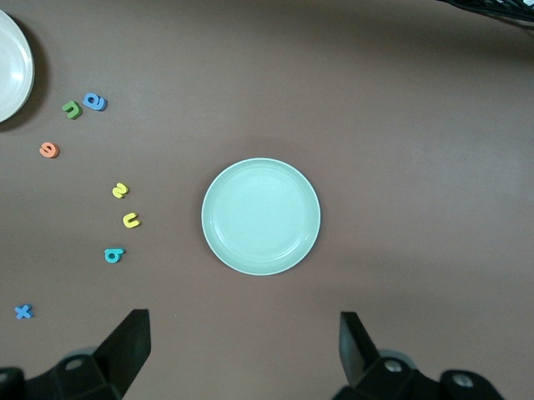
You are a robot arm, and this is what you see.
Distance, please: fingertips to the green plate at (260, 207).
A. 570mm
B. 818mm
C. 397mm
Answer: C. 397mm
